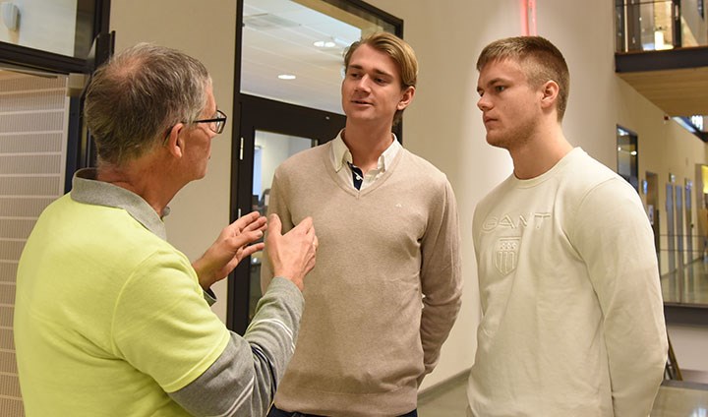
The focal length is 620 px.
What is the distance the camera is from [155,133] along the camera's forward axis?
100 cm

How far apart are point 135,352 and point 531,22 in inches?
277

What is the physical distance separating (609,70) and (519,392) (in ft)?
31.4

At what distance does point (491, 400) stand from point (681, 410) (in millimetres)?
4369

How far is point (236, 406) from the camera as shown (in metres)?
0.95

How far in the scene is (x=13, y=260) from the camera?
2562mm

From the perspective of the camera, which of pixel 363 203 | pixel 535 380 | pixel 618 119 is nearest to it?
pixel 535 380

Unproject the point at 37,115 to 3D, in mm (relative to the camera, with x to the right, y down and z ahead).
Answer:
(-1342, -395, 2615)

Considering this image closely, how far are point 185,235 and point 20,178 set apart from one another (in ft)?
2.42

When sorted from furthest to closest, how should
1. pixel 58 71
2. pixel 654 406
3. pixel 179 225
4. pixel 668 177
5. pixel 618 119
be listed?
1. pixel 668 177
2. pixel 618 119
3. pixel 654 406
4. pixel 179 225
5. pixel 58 71

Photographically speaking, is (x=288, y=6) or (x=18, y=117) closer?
(x=18, y=117)

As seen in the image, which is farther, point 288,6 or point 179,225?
point 288,6

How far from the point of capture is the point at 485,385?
4.80 feet

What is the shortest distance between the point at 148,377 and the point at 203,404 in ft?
0.31

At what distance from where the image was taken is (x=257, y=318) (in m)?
1.07

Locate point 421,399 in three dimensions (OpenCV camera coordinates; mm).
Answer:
(516, 1464, 4715)

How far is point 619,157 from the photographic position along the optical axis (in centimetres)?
1051

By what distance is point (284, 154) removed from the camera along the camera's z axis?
13.8 ft

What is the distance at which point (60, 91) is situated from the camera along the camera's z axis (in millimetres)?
2594

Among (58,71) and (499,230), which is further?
(58,71)

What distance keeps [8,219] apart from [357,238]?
176 cm

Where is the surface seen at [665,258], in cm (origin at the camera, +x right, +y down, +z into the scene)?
(476, 76, 941)

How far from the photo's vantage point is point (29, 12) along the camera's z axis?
2.46 m
